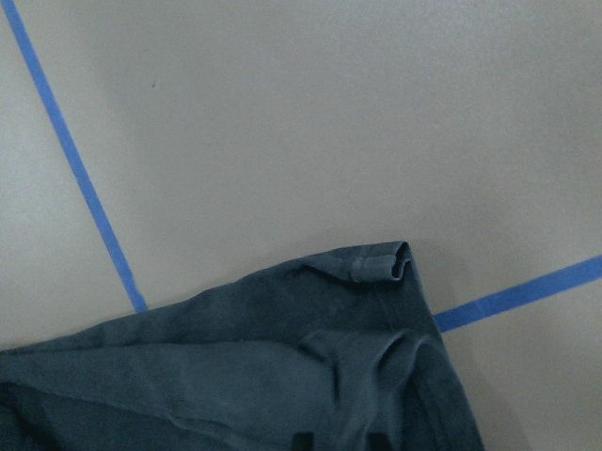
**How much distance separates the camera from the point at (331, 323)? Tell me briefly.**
The point at (331, 323) sits about 226 millimeters away.

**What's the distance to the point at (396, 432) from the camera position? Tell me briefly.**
Close to 209 millimeters.

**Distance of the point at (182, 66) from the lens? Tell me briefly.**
Maybe 248 millimeters.

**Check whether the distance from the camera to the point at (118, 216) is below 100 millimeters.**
no

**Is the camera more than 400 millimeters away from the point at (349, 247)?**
no

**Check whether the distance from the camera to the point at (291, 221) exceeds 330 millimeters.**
no

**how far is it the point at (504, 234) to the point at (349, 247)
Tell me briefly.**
Best guess: 74 millimeters.

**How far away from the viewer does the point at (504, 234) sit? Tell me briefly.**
I'd estimate 204 millimeters.

